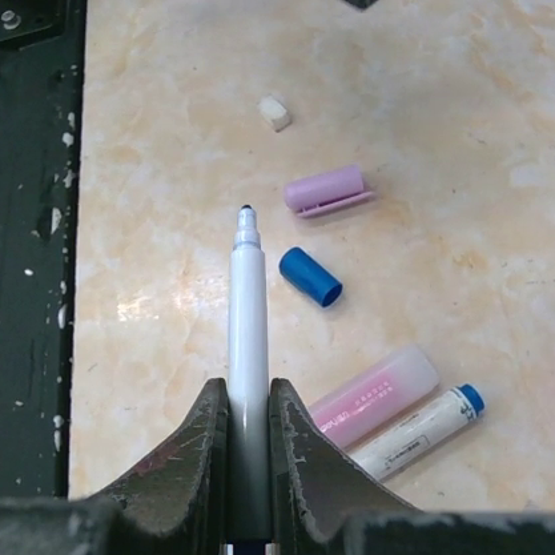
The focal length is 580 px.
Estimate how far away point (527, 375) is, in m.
0.251
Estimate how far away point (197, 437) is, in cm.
10.3
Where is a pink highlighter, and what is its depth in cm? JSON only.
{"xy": [395, 383], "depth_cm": 24.8}
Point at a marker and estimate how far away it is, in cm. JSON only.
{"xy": [246, 385], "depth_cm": 12.7}
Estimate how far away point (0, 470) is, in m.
0.284
